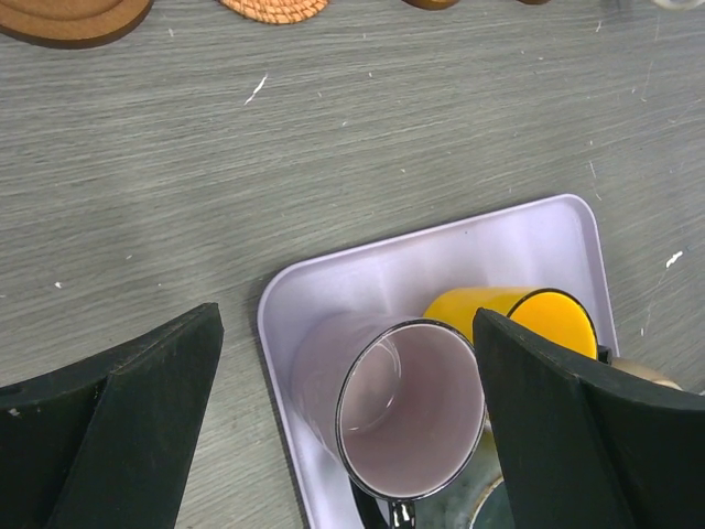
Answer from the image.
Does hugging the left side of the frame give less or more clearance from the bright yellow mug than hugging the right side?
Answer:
more
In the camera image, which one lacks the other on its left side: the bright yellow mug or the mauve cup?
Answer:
the mauve cup
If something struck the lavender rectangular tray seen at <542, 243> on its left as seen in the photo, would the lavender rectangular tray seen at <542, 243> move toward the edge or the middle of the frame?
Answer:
the edge
